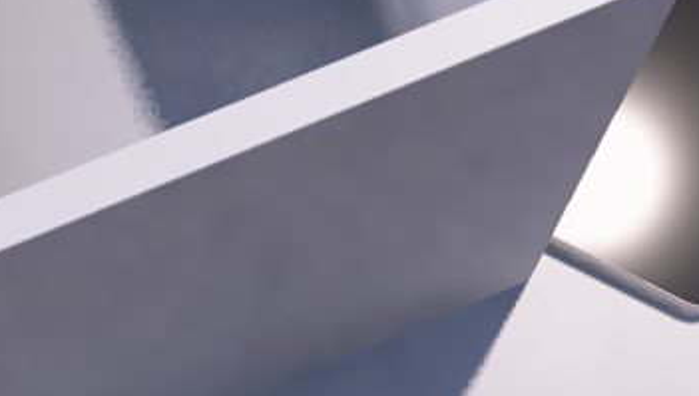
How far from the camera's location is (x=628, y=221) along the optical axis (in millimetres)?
439

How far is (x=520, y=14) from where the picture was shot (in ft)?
0.751

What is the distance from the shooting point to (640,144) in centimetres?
44.7

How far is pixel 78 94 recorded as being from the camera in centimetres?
46.0
